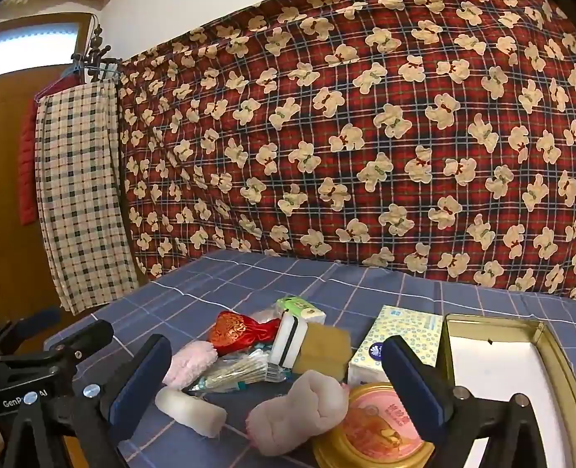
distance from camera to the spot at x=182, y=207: 83.3 centimeters
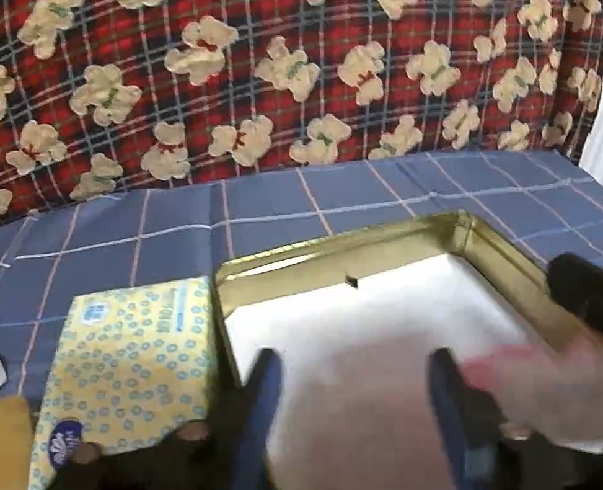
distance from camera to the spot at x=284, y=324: 24.2 centimeters
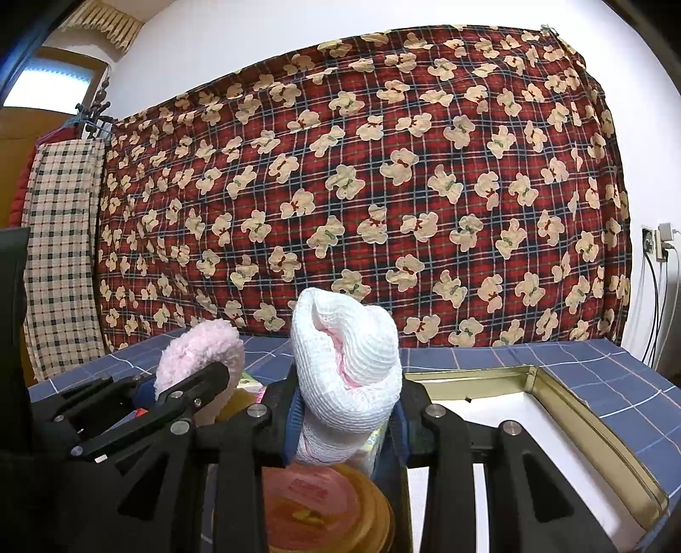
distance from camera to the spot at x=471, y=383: 29.1 centimeters
